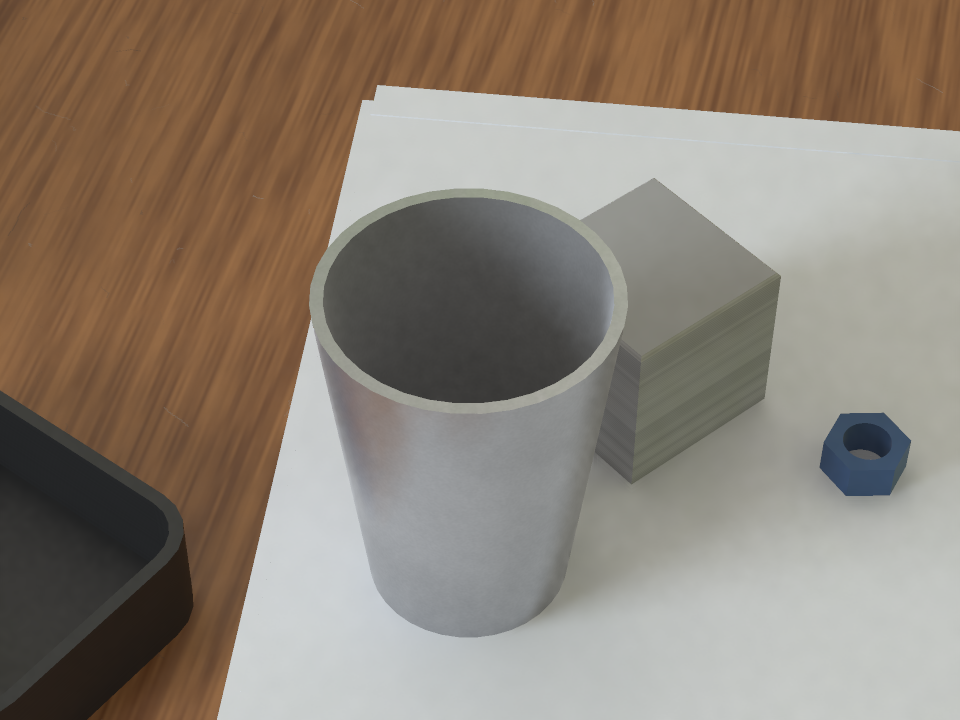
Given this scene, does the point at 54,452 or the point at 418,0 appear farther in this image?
the point at 418,0

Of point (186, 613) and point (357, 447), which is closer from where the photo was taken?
point (357, 447)

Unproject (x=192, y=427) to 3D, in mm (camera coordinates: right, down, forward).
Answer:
(-140, 33, 1146)

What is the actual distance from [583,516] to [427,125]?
0.507 feet

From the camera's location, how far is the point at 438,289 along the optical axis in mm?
552

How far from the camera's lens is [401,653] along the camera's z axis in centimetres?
56.1

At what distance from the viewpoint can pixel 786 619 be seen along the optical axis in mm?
568

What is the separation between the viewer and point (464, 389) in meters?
0.57

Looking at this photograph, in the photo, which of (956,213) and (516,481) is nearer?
(516,481)

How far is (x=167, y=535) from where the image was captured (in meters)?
1.05

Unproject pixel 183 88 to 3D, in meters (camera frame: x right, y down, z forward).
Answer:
(-0.166, -0.152, 1.322)

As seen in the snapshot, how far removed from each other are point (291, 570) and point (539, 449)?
9.7cm

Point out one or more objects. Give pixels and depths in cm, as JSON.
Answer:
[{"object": "cup", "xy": [468, 335], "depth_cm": 56.2}, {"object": "nut", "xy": [867, 438], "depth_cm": 60.2}]

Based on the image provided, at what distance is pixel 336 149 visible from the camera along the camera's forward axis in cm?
128.7

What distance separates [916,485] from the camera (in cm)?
59.8

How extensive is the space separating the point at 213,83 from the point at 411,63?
11.2 cm

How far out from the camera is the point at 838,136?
68.9cm

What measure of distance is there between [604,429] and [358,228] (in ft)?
0.33
